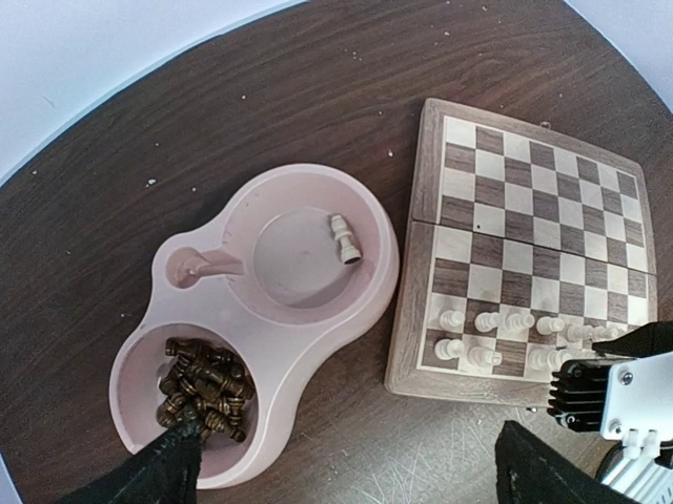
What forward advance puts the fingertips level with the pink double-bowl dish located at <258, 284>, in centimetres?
20 centimetres more.

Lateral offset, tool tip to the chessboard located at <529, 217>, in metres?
Estimate: 0.17 metres to the right.

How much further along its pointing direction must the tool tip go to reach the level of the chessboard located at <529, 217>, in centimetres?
The chessboard located at <529, 217>: 23 centimetres.

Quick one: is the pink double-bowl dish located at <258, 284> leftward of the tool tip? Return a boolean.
True

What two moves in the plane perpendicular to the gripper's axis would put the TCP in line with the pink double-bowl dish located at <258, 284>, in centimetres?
The gripper should go 8 centimetres to the left and 5 centimetres down.

